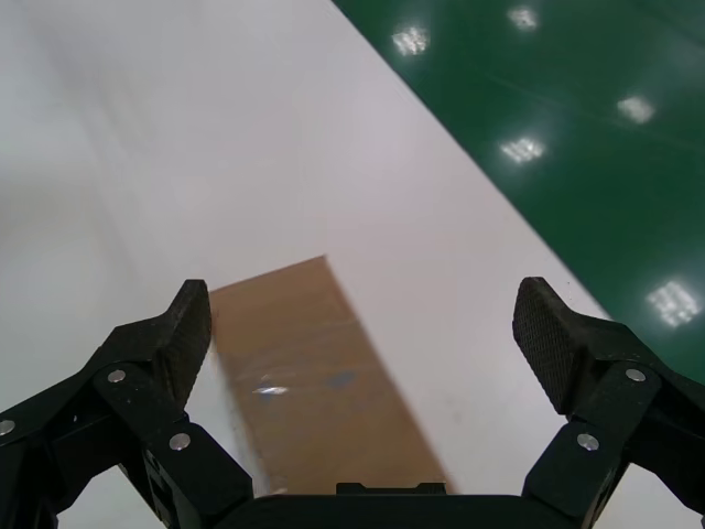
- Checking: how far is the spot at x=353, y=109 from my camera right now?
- 57.7 centimeters
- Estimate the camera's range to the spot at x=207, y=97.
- 56.4 centimeters
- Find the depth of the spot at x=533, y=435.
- 39.5 centimeters
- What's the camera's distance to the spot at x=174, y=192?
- 48.7 centimeters
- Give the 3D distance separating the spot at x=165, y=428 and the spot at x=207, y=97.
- 55.0 centimeters
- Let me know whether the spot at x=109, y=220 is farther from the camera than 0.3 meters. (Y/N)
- Y
